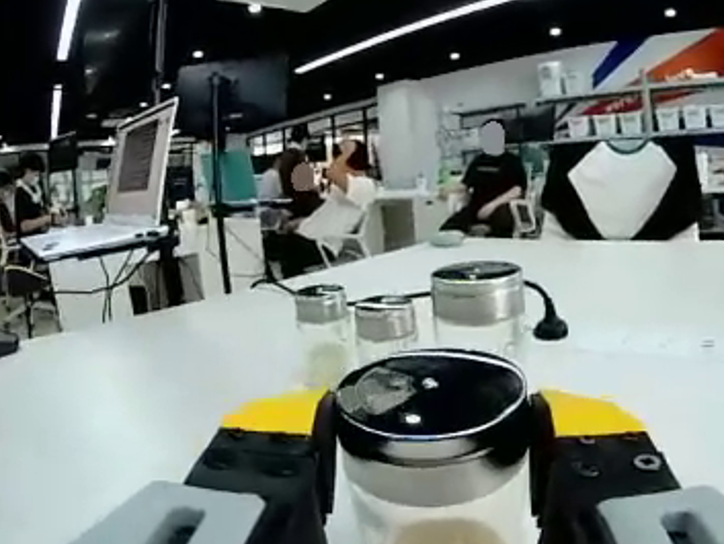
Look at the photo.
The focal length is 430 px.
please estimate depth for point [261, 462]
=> about 7.8 centimeters
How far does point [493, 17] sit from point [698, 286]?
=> about 500.3 centimeters
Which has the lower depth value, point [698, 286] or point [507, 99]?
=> point [698, 286]
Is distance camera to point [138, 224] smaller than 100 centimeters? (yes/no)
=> yes
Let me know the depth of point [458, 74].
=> about 552.9 centimeters
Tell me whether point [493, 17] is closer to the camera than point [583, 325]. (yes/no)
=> no
